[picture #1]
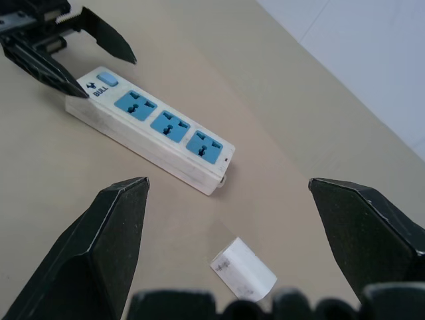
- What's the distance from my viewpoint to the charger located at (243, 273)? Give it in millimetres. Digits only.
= 206
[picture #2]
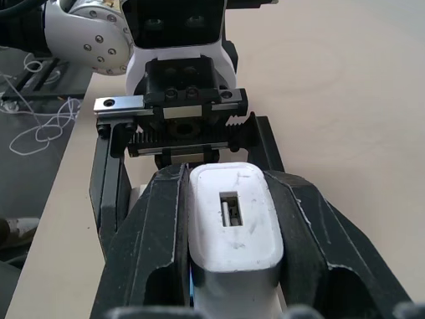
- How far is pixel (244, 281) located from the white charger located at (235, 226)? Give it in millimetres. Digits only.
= 12
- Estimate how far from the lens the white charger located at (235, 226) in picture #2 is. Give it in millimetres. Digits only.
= 80
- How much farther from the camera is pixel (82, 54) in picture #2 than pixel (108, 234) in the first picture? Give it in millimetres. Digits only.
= 171
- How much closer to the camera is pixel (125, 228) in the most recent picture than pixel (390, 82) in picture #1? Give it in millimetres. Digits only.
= 490
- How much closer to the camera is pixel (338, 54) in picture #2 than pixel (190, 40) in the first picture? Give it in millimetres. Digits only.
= 95
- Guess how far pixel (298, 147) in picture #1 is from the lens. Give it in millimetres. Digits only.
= 405
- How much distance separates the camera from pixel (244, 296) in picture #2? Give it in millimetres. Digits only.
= 79
